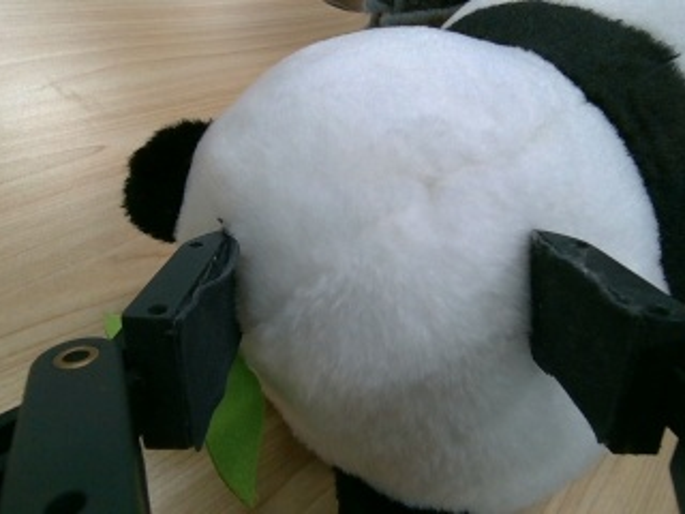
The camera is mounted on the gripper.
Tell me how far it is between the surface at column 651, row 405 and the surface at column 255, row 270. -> My estimate is 2.9 inches.
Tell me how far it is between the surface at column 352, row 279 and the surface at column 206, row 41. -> My estimate is 9.6 inches.
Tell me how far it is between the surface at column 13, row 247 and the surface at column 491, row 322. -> My estimate is 6.3 inches.
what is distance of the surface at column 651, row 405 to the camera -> Looks like 2.8 inches.
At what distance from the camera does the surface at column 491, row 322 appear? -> 3.7 inches.
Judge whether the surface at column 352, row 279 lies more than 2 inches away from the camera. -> yes
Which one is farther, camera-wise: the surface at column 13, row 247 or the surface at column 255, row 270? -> That's the surface at column 13, row 247.
